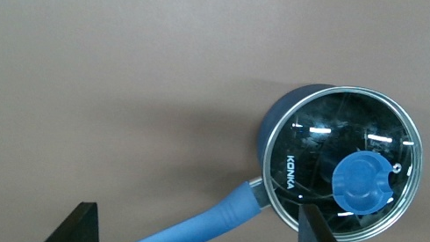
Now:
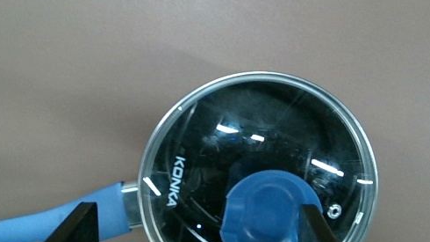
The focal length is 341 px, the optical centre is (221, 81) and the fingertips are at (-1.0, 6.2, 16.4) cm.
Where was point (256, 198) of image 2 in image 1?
[350, 170]
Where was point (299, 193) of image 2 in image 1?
[376, 161]
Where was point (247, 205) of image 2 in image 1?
[345, 176]
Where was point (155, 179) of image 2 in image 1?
[274, 174]
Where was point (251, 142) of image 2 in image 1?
[334, 135]
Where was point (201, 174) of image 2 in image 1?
[304, 164]
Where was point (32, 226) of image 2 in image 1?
[204, 221]
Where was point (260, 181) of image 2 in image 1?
[351, 160]
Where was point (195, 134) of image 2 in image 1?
[296, 139]
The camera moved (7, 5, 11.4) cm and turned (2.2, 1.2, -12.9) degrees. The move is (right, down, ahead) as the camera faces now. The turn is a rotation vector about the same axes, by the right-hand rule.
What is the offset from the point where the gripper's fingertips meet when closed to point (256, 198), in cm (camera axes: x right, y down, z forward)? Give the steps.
Same point in image 1: (350, 170)
Lens distortion: small
With the camera's turn undone = (350, 170) rotated by (-2.2, -1.2, 12.9) degrees = (319, 209)
Disparity in x = 319 - 256 = 63 px
Pixels from centre = 319 - 221 = 98 px
Depth = (focal length * move right - pixels from centre * move ahead) / disparity = (341 * 7 - 98 * 11.4) / 63 = (2387 - 1117.2) / 63 = 1269.8 / 63 = 20.2 cm
Right of the camera = (x - centre x) * depth / focal length = (256 - 221) * 20.2 / 341 = 2.1 cm
Down from the camera = (y - centre y) * depth / focal length = (198 - 81) * 20.2 / 341 = 6.9 cm
From the fingertips = (right, down, depth) - fingertips = (2.1, 6.9, 20.2) - (-1.0, 6.2, 16.4) = (3.1, 0.7, 3.8) cm
Between the fingers? no
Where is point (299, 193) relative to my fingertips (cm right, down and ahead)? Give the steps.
Same point in image 1: (376, 161)
Lens distortion: small
With the camera's turn undone = (376, 161) rotated by (-2.2, -1.2, 12.9) degrees = (346, 206)
Disparity in x = 346 - 299 = 47 px
Pixels from centre = 346 - 221 = 125 px
Depth = (focal length * move right - pixels from centre * move ahead) / disparity = (341 * 7 - 125 * 11.4) / 47 = (2387 - 1425) / 47 = 962 / 47 = 20.5 cm
Right of the camera = (x - centre x) * depth / focal length = (299 - 221) * 20.5 / 341 = 4.7 cm
Down from the camera = (y - centre y) * depth / focal length = (193 - 81) * 20.5 / 341 = 6.7 cm
From the fingertips = (right, down, depth) - fingertips = (4.7, 6.7, 20.5) - (-1.0, 6.2, 16.4) = (5.7, 0.5, 4.1) cm
Between the fingers? no
